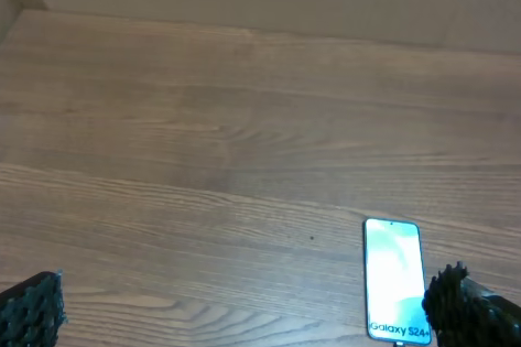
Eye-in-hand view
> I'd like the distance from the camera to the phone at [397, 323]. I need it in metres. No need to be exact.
It's about 0.44 metres away.
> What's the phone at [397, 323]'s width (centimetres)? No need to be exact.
I'd estimate 8 centimetres.
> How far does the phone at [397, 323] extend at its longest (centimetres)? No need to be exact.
About 16 centimetres.
